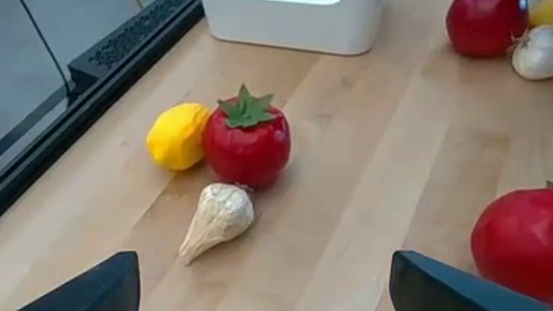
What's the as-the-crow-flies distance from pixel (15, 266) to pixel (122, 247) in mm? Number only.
84
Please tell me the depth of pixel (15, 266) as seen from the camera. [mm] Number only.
345
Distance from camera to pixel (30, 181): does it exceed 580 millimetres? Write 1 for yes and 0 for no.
0
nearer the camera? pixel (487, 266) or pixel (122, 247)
pixel (487, 266)
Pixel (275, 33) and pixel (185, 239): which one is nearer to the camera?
pixel (185, 239)
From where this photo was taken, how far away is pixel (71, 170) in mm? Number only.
416
